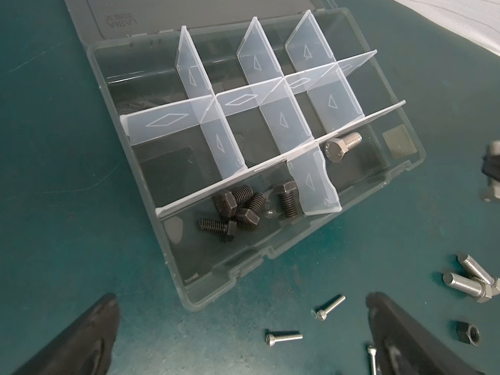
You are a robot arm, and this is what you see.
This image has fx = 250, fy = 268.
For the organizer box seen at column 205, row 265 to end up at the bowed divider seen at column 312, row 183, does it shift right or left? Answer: Right.
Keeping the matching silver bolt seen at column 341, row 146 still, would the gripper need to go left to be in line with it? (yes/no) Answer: No.
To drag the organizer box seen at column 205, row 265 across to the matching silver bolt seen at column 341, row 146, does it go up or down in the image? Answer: Up.
